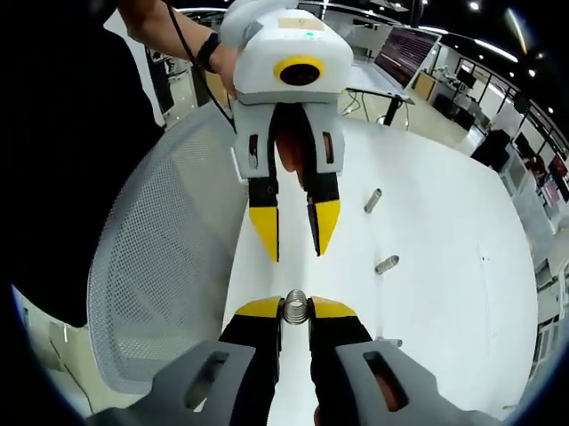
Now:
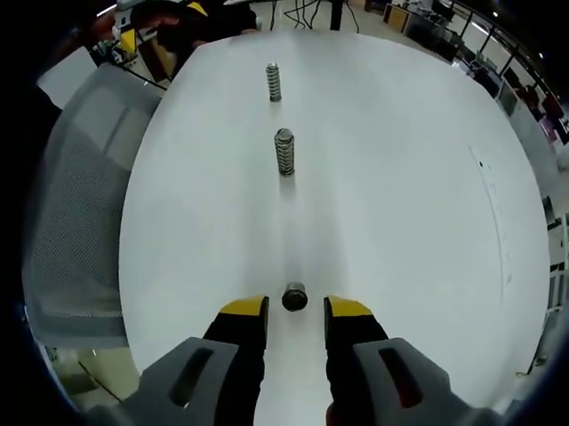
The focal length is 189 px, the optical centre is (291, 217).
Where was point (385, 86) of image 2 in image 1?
[431, 201]
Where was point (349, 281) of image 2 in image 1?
[404, 336]
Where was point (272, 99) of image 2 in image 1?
[366, 209]
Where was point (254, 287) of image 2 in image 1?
hidden
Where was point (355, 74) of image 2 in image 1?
[413, 188]
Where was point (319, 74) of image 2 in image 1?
[392, 188]
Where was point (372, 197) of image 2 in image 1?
[419, 289]
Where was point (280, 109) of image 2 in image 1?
[371, 220]
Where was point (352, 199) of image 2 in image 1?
[409, 290]
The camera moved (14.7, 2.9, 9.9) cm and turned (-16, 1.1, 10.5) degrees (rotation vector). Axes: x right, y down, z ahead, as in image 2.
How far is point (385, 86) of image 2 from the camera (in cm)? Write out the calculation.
In image 1: (431, 201)
Lens distortion: too large to triangulate
Estimated depth ≈ 23.9 cm
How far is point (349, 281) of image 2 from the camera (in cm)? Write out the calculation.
In image 1: (404, 336)
Lens distortion: too large to triangulate
Estimated depth ≈ 15.9 cm
